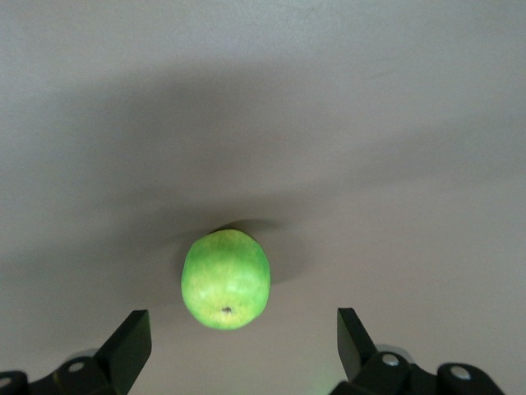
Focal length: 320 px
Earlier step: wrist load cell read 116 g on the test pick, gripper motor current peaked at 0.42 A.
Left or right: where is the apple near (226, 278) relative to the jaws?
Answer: left
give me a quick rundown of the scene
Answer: A single green apple sits on a plain light grey surface, with soft shadows spreading around it. Two black gripper fingers come in from the bottom left and bottom right edges, and nothing else is on the surface.
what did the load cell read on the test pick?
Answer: The load cell read 116 g.
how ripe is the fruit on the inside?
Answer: Can't tell from the photo, since only its outer skin is visible.
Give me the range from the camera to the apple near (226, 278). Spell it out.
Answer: twenty-five centimetres
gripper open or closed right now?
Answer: It's open, with a wide gap between the two black fingers.
